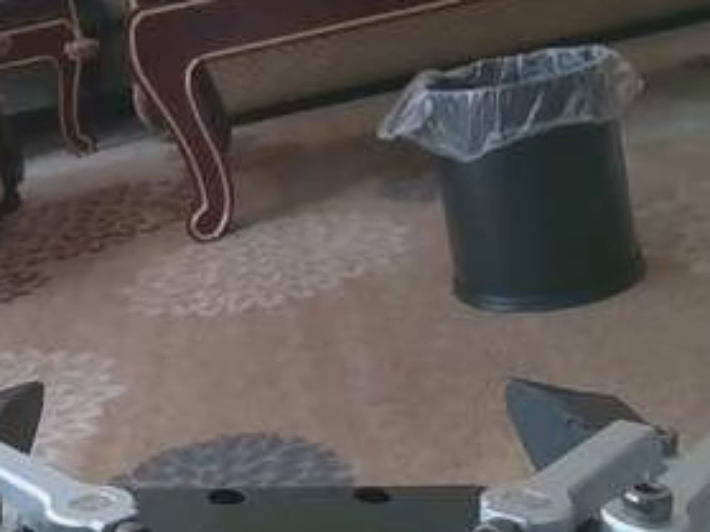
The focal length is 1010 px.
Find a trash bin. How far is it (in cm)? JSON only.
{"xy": [522, 131], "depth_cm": 108.7}
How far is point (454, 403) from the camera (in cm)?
96.5
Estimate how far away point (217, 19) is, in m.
1.681
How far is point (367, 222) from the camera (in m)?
1.641
